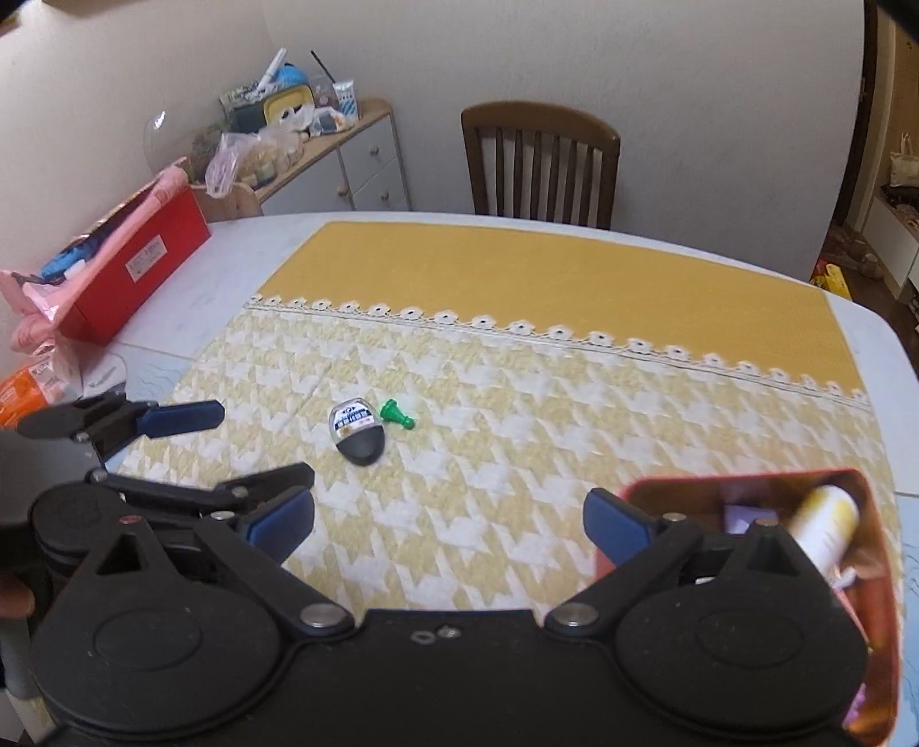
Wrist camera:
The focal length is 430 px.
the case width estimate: 3.8 cm.
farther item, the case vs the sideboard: The sideboard.
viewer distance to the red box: 49.9 cm.
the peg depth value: 31.8 cm.
